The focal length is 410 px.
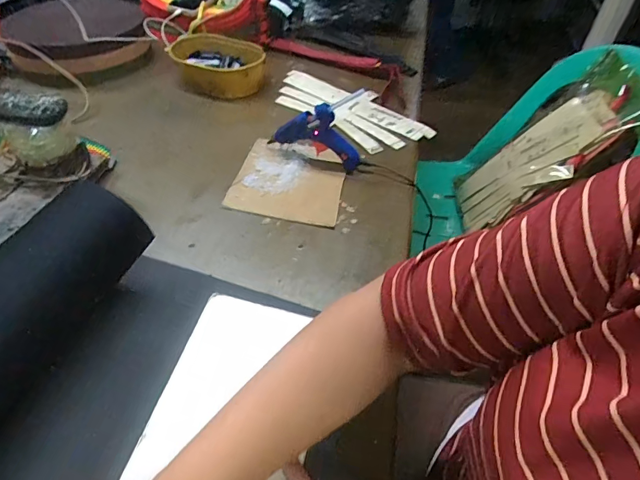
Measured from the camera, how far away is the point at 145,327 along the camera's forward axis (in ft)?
1.436

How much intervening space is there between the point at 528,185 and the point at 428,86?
809mm

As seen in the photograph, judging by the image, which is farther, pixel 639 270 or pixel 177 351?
pixel 177 351

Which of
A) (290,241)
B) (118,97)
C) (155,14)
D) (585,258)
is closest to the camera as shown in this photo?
(585,258)

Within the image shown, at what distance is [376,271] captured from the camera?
505 millimetres

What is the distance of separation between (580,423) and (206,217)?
1.498ft

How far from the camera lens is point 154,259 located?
1.599ft

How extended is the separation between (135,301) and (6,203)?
0.238 meters

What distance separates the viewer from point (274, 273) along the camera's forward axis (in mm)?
490

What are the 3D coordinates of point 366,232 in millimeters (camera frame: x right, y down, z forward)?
(60, -10, 546)

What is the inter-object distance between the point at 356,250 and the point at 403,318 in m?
0.228

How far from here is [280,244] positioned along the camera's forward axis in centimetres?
52.4

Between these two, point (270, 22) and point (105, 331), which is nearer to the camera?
point (105, 331)

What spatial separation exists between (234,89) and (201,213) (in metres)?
0.318

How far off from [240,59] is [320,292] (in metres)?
0.571

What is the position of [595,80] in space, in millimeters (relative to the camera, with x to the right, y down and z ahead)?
(543, -316, 857)

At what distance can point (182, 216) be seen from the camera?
552mm

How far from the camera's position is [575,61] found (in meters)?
0.899

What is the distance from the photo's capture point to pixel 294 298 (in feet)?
1.532

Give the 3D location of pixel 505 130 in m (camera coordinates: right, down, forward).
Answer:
(0.432, -0.257, 1.000)

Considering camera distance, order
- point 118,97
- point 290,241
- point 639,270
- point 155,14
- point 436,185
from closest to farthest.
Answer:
1. point 639,270
2. point 290,241
3. point 118,97
4. point 155,14
5. point 436,185

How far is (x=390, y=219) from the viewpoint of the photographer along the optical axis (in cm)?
57.2

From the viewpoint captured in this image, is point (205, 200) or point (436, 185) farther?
point (436, 185)
